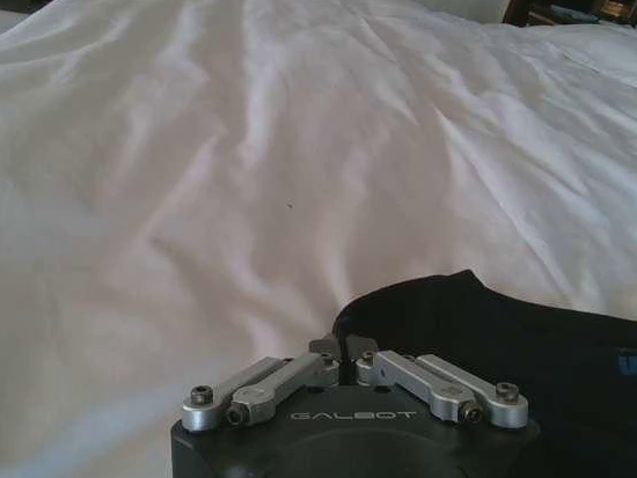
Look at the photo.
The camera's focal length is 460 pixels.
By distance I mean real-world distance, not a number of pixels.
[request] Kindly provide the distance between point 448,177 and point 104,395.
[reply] 0.331 m.
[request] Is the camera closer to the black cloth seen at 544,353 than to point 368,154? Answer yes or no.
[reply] Yes.
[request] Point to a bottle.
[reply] Not visible.
